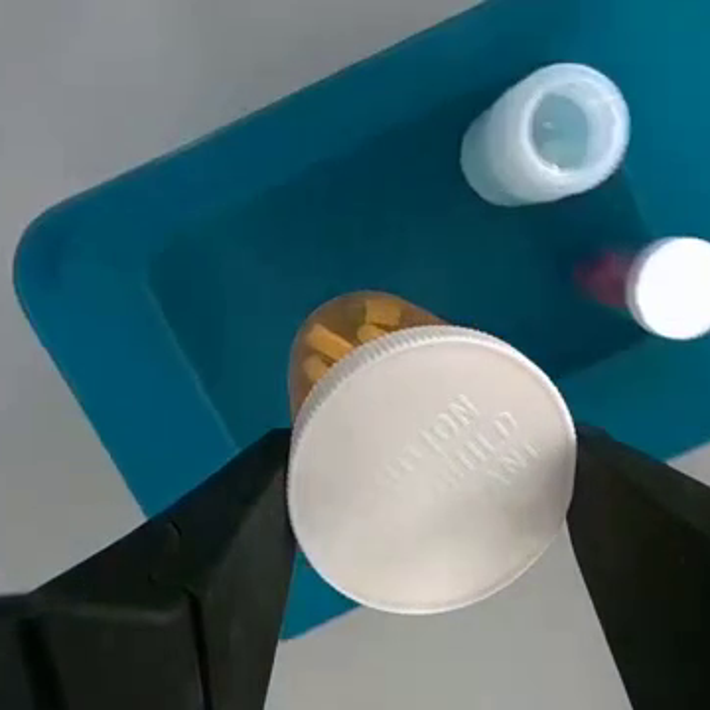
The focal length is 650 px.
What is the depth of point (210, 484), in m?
0.083
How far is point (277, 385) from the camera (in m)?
0.227
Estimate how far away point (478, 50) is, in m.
0.171
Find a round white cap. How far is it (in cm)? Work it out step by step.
Location: (434, 440)
Edge pixels: (431, 326), (431, 612)
Size in the image = 612 - 326 = 286 px
True size ≈ 4.7 cm
Depth = focal length × true size / size in the image = 650 × 4.7 / 286 = 10.7 cm
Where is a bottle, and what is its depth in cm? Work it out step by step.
Location: (549, 139)
Edge pixels: (511, 87), (581, 192)
Size in the image = √((581 - 511)² + (192 - 87)²) = 126 px
True size ≈ 3.1 cm
Depth = focal length × true size / size in the image = 650 × 3.1 / 126 = 16.0 cm
